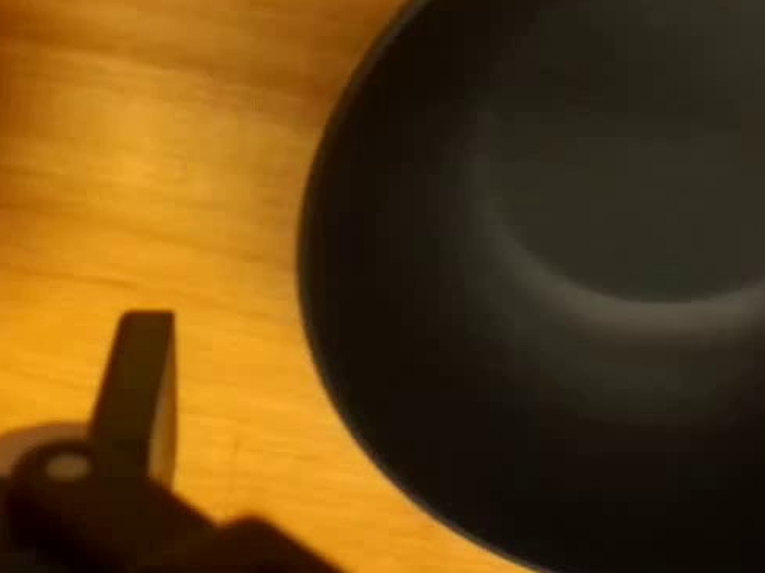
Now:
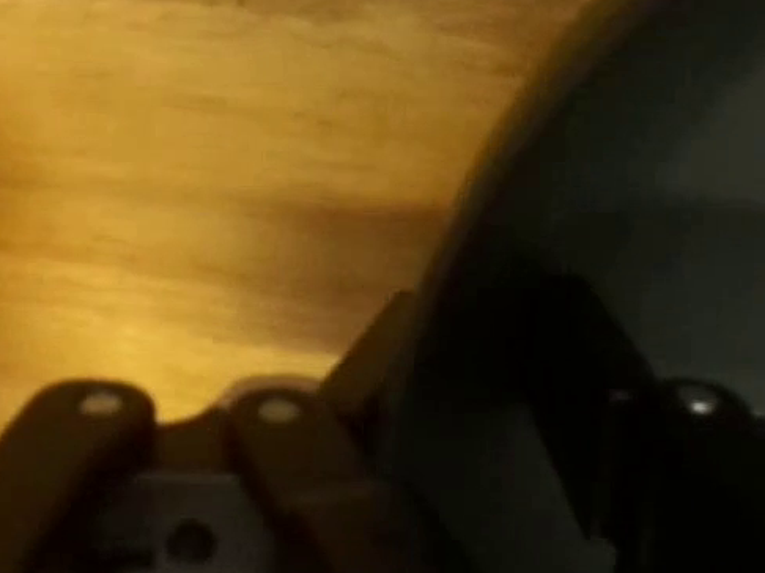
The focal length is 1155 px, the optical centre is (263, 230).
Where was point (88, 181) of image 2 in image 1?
out of view
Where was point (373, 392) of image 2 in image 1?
on the gripper
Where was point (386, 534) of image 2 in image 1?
on the gripper
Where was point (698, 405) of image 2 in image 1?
on the gripper
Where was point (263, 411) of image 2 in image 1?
on the gripper
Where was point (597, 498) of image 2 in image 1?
on the gripper
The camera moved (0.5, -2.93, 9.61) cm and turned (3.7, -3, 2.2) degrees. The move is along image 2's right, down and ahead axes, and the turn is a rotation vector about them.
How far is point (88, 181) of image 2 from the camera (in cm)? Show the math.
Match in image 1: out of view, so can't triangulate
Depth ≈ 18.8 cm
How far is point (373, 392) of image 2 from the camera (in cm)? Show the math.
Match in image 1: it moves with the camera, so can't triangulate
Depth ≈ 13.3 cm
